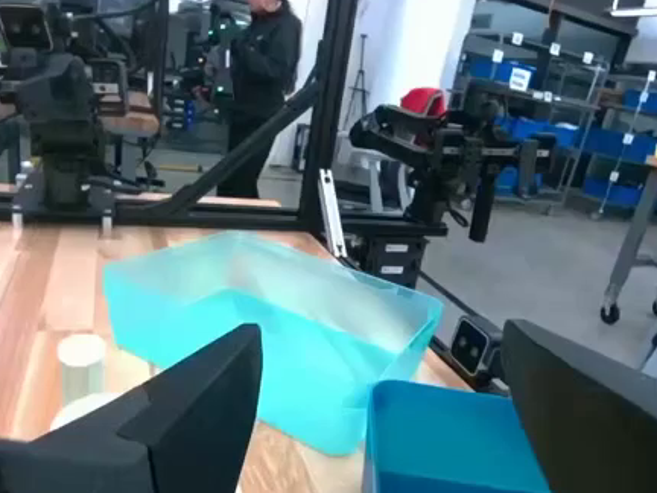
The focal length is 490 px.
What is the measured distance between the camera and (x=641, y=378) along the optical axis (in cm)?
7.4

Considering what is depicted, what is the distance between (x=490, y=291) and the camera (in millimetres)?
3141

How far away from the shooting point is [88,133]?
0.646 meters

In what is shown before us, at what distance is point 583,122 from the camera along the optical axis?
15.888 feet

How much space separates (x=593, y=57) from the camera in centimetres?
481.8

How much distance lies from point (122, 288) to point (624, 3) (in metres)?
5.861

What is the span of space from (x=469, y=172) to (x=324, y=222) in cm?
35.8

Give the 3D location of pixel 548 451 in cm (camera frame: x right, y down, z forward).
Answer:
(3.9, 3.6, 8.6)

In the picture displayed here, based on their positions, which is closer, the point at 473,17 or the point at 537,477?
the point at 537,477

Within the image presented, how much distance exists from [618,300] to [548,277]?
478mm

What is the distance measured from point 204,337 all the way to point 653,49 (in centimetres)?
580.9

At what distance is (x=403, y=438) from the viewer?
33.0 centimetres

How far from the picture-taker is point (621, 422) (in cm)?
6.6

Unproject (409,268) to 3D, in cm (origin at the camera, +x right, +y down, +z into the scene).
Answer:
(15.8, 4.3, 95.5)

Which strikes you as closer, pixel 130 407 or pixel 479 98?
pixel 130 407

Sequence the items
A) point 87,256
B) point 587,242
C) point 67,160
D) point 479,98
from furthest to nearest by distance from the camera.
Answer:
point 587,242
point 479,98
point 67,160
point 87,256

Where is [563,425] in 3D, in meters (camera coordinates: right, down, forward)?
(0.039, 0.030, 0.080)

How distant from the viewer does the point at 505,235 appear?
4350 millimetres

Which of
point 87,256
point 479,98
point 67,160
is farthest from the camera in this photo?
point 479,98

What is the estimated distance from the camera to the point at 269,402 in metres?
0.358

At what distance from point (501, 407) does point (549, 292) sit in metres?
3.271

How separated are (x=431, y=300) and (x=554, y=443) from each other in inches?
15.23

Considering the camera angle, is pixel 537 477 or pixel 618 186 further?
pixel 618 186
